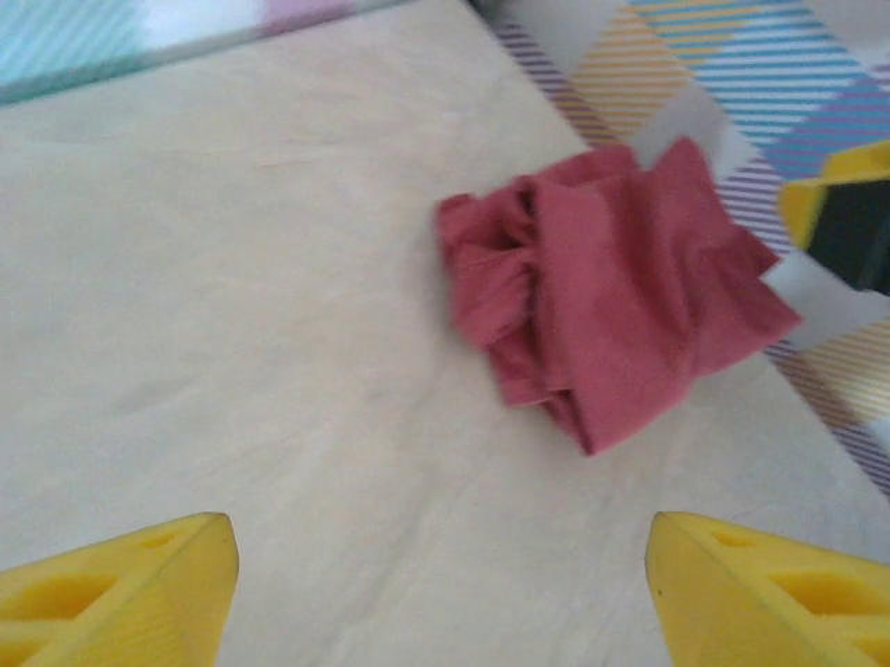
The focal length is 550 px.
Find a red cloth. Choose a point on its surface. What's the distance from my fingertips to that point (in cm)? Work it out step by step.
Where the fingertips would meet: at (441, 541), depth ≈ 9.3 cm
Red cloth: at (607, 274), depth ≈ 34.5 cm
Ahead = object depth - fingertip depth = 34.5 - 9.3 = 25.2 cm
Right of the fingertips ≈ 10.7 cm
Down from the fingertips ≈ -7.4 cm
Total distance = √(ahead² + right² + down²) = √(25.2² + 10.7² + (-7.4)²) = 28.4 cm
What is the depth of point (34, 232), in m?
0.282
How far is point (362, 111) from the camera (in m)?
0.404
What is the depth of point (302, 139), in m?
0.373
